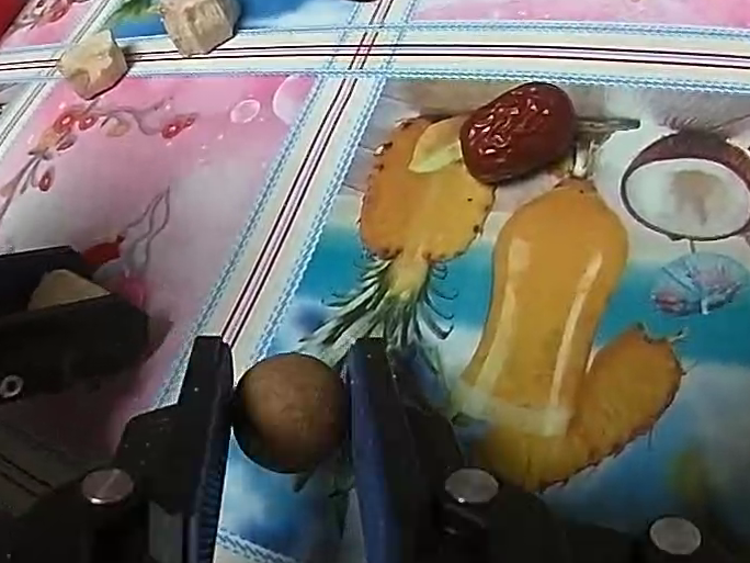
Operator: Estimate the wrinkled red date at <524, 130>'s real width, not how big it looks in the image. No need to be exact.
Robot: about 0.02 meters
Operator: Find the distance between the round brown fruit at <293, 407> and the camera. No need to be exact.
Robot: about 0.11 meters
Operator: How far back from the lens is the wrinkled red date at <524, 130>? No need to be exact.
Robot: about 0.14 meters
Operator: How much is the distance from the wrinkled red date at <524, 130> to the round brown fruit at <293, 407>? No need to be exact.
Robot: about 0.08 meters
